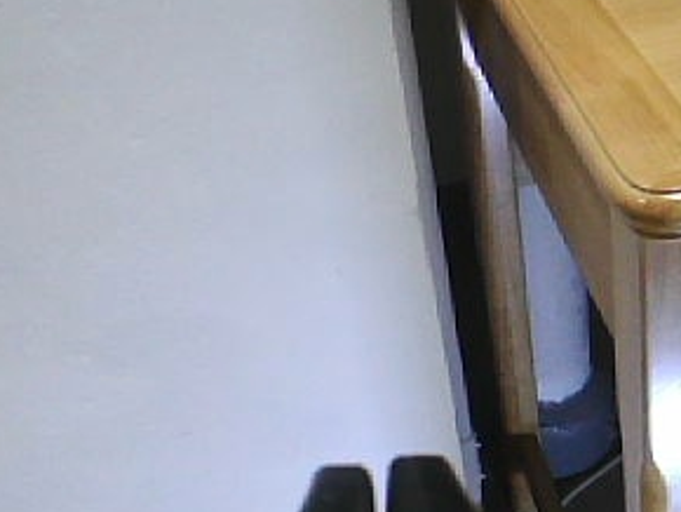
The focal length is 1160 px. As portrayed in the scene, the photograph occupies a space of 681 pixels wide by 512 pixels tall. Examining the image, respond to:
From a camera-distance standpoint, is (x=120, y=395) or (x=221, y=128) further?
(x=120, y=395)

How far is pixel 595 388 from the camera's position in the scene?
1.318 m

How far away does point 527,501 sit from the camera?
124.1 centimetres

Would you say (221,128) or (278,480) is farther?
(278,480)

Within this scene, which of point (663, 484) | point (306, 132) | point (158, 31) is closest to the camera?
point (663, 484)

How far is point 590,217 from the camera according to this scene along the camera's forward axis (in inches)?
22.08

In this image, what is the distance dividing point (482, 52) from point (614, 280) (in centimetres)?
25.9

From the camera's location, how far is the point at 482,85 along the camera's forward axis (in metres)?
0.979

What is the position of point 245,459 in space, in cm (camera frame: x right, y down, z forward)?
(-7.5, 16.1, 92.6)

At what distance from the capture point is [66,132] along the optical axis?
75.4 centimetres

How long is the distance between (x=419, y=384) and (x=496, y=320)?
12.00 inches

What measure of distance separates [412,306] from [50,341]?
26.3 centimetres

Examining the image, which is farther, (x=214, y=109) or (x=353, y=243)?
(x=353, y=243)

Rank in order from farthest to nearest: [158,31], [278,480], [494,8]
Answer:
[278,480]
[158,31]
[494,8]

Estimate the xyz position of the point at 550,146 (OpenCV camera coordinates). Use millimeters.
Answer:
(111, -58, 612)

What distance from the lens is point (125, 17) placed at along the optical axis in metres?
0.719

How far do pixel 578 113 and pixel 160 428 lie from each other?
1.573 feet

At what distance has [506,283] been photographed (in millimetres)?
1163

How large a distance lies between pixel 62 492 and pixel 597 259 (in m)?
0.517

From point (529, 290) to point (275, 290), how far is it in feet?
1.441

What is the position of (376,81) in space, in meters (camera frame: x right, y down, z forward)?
(0.024, -0.115, 0.763)

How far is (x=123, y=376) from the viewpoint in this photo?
86.7cm

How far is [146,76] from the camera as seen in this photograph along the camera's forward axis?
741 mm
